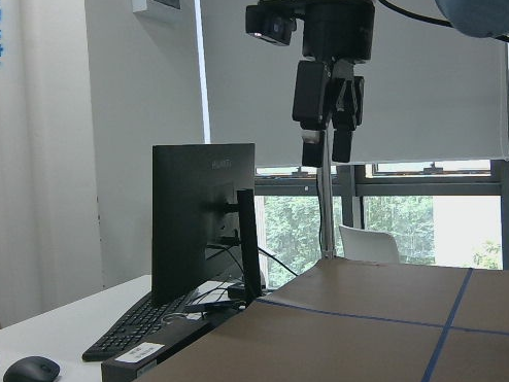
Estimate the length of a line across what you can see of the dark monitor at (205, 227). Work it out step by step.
True size ≈ 31.1 cm
Edge pixels: (205, 144), (205, 281)
Size in pixels = 281 − 144 = 137 px
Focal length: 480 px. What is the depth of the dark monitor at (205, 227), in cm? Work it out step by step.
Depth = focal length × true size / size in pixels = 480 × 31.1 / 137 = 109.0 cm
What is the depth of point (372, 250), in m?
2.01
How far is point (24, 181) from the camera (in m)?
2.21
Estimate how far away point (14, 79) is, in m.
2.16
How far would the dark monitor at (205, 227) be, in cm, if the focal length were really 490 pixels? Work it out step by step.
Depth = focal length × true size / size in pixels = 490 × 31.1 / 137 = 111.2 cm
